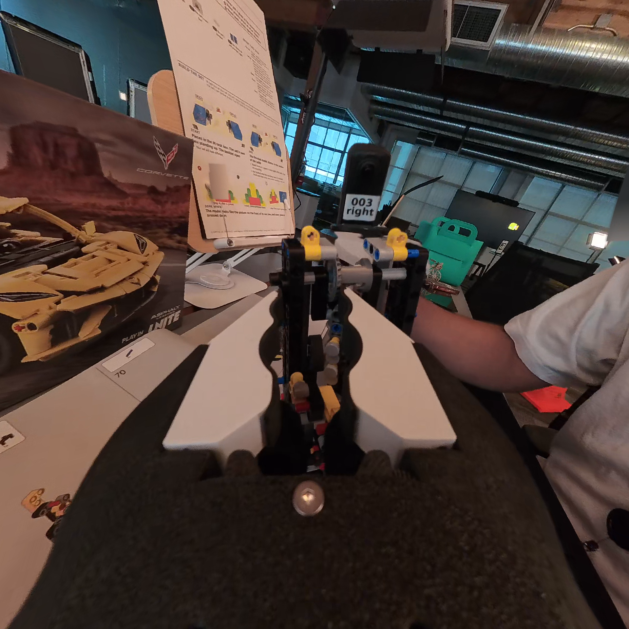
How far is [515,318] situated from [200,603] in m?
0.516

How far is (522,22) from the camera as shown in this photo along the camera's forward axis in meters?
2.968

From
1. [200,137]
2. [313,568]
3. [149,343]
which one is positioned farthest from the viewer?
[200,137]

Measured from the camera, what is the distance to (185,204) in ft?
1.117

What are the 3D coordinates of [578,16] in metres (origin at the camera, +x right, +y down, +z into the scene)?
(2.762, -3.111, 2.759)

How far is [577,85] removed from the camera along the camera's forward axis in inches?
104.94

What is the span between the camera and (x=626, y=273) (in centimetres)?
32.1

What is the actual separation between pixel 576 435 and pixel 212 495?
0.452m

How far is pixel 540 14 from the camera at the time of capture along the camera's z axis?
2.459m

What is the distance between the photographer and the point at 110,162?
0.797 feet

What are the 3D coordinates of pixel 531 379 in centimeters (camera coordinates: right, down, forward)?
(33.3, 9.9, 40.5)

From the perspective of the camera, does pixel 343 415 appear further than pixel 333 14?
No

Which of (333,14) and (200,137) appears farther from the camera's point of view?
(333,14)

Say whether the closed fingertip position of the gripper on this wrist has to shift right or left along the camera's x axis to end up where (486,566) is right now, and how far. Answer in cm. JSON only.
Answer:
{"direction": "right", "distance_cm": 2.7}

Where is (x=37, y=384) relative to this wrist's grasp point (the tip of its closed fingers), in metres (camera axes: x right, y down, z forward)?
(-0.268, 0.082, 0.103)

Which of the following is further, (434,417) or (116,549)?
(434,417)

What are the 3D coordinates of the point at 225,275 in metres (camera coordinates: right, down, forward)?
(-0.212, -0.093, 0.629)

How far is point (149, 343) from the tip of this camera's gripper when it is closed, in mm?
273

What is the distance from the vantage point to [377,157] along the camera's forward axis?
0.889 feet

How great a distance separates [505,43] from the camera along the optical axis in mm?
2587

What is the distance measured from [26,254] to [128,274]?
91mm

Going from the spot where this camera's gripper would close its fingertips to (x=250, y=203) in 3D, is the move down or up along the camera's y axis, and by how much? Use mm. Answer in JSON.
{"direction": "up", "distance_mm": 196}

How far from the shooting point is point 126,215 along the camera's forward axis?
274mm

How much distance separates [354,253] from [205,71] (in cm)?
42.8

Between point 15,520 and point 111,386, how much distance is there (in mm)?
117

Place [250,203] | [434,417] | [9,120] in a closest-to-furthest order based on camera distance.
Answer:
[434,417], [9,120], [250,203]

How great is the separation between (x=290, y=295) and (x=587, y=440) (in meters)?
0.401
